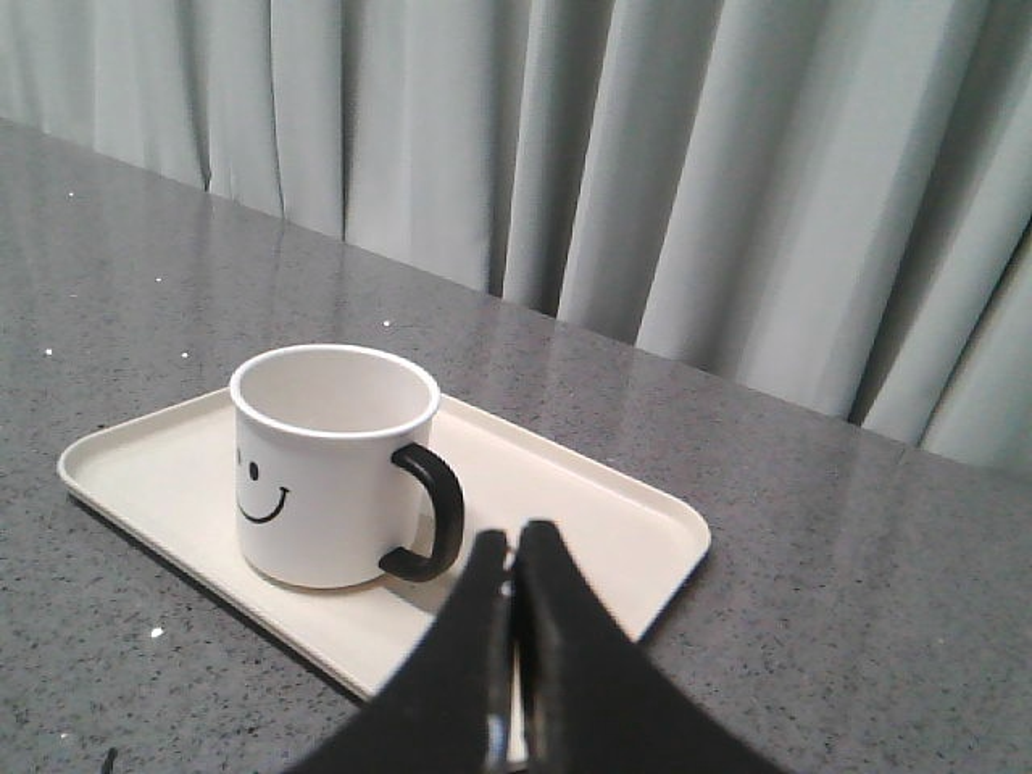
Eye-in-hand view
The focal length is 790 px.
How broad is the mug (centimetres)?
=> 9.0 cm
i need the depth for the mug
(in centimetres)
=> 32.6 cm
